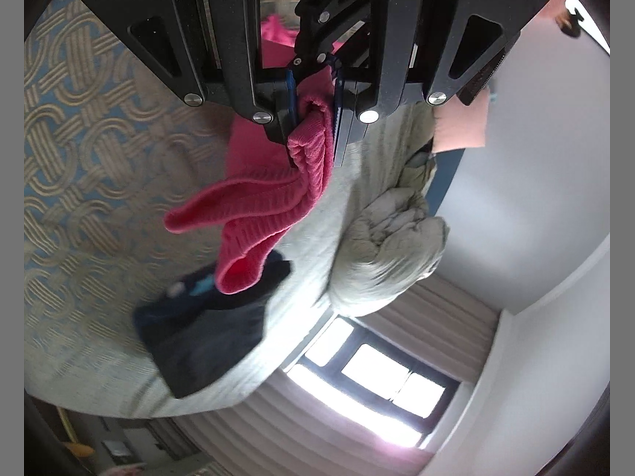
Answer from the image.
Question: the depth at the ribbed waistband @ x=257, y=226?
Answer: 13.7 cm

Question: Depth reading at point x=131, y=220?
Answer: 19.4 cm

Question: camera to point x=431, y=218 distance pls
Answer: 105.0 cm

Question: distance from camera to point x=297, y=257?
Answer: 62.9 cm

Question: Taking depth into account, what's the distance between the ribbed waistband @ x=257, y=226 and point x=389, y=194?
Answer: 105.4 cm

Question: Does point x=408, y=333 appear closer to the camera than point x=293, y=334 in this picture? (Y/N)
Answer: N

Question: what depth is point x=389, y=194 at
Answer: 110.0 cm

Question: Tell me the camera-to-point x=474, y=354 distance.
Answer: 163.6 cm

